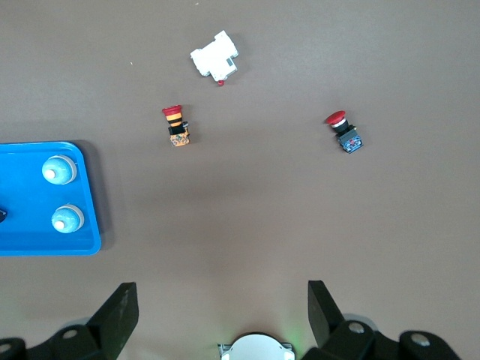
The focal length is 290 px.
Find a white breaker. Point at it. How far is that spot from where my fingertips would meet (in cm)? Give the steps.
Where the fingertips would meet: at (222, 286), depth ≈ 16.4 cm
White breaker: at (212, 59), depth ≈ 51.8 cm
Forward = object depth - fingertip depth = 51.8 - 16.4 = 35.4 cm
Right of the fingertips ≈ -4.1 cm
Down from the fingertips ≈ -27.7 cm
Total distance = sqrt(forward^2 + right^2 + down^2) = sqrt(35.4^2 + (-4.1)^2 + (-27.7)^2) = 45.1 cm
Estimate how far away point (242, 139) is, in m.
0.592
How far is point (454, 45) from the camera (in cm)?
51.2
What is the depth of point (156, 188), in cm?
63.7
